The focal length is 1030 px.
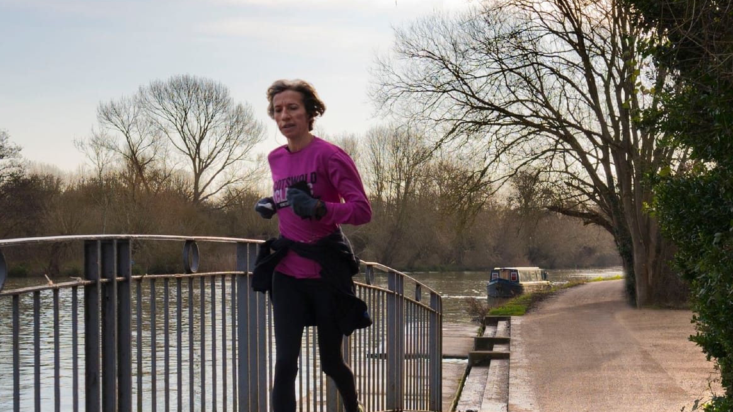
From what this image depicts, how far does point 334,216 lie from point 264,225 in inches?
1750

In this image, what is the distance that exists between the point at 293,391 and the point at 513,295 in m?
38.7

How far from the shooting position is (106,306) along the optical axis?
3747 mm

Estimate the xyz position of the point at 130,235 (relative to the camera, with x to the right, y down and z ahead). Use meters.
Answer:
(-0.92, 0.12, 4.02)

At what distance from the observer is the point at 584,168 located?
34.1 meters

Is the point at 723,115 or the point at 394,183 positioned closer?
the point at 723,115

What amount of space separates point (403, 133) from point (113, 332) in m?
58.7

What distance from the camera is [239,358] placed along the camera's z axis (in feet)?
16.1

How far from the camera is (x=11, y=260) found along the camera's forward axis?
3.39 metres

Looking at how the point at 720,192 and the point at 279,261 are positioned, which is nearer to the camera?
the point at 279,261

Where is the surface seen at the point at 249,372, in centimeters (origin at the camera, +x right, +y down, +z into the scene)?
(-57, 82, 501)

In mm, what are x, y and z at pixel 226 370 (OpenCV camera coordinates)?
(-677, 797, 4941)

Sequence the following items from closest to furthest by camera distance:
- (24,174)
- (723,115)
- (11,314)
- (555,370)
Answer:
(11,314), (723,115), (555,370), (24,174)

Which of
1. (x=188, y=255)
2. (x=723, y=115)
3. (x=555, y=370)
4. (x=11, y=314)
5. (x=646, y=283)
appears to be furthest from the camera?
(x=646, y=283)

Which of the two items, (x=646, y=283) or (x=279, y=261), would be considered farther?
(x=646, y=283)

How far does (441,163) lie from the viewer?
3343 cm

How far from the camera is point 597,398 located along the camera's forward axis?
1574 centimetres

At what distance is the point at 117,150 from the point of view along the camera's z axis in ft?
182

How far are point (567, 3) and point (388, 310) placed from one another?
22.5 m

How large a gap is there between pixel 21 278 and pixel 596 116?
1235 inches

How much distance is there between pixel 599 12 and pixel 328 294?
25743mm

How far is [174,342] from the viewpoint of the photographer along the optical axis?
13.7 metres

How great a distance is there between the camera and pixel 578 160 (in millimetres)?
33783
